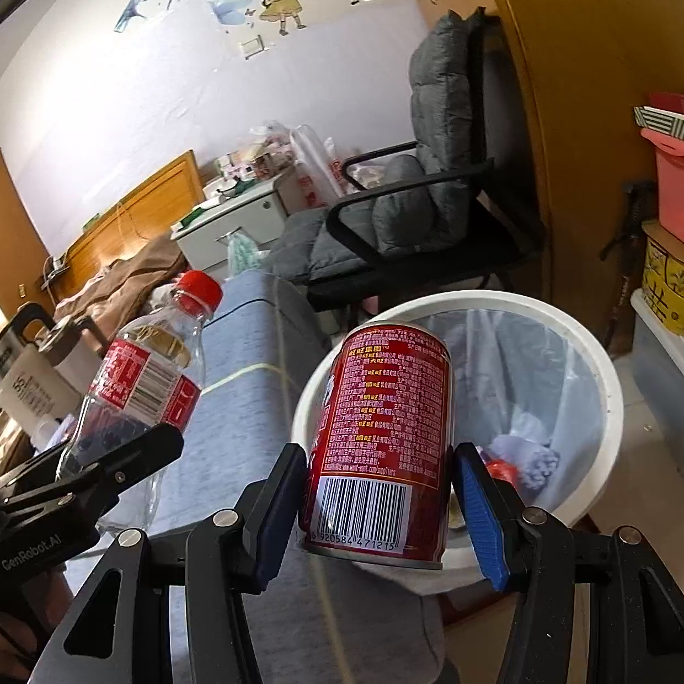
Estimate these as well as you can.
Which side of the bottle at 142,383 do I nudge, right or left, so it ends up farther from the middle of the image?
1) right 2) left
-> 1) right
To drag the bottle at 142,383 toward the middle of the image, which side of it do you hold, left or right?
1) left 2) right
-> 2) right
